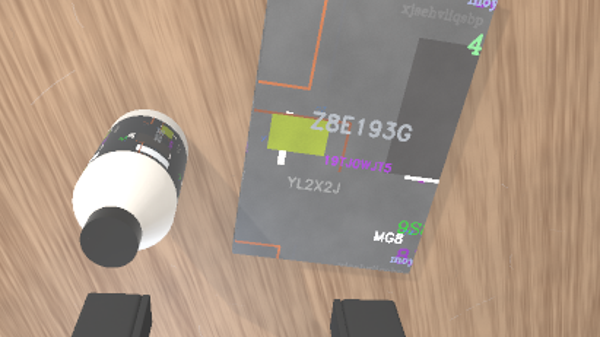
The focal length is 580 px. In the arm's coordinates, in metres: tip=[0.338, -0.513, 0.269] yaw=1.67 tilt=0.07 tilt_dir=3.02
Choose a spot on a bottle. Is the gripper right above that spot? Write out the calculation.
Bottle: at (130, 187)
Spot straight below the gripper: (242, 66)
Gap right in the picture ≈ -0.060 m
Gap up in the picture ≈ -0.042 m
Picture right, in the arm's axes = (cos(yaw), sin(yaw)) = (cos(1.67), sin(1.67)) = (-0.099, 0.995)
Picture up, in the arm's axes = (-sin(yaw), cos(yaw)) = (-0.995, -0.099)
Move = gap right · picture right + gap up · picture up = -0.060 · (-0.099, 0.995) + (-0.042) · (-0.995, -0.099) = (0.048, -0.056) m
Goal = tip + move = (0.338, -0.513) + (0.048, -0.056) = (0.386, -0.569) m
Distance to move = √(0.048² + (-0.056)²) = 0.074 m
Lined up (within 0.02 m)? 0.074 ≥ 0.02, so no
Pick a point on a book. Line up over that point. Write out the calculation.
Book: at (354, 113)
Spot straight below the gripper: (242, 66)
Gap right in the picture ≈ 0.077 m
Gap up in the picture ≈ -0.027 m
Picture right, in the arm's axes = (cos(yaw), sin(yaw)) = (cos(1.67), sin(1.67)) = (-0.099, 0.995)
Picture up, in the arm's axes = (-sin(yaw), cos(yaw)) = (-0.995, -0.099)
Move = gap right · picture right + gap up · picture up = 0.077 · (-0.099, 0.995) + (-0.027) · (-0.995, -0.099) = (0.019, 0.079) m
Goal = tip + move = (0.338, -0.513) + (0.019, 0.079) = (0.357, -0.434) m
Distance to move = √(0.019² + 0.079²) = 0.081 m
Lined up to begin with (within 0.02 m)? 0.081 ≥ 0.02, so no
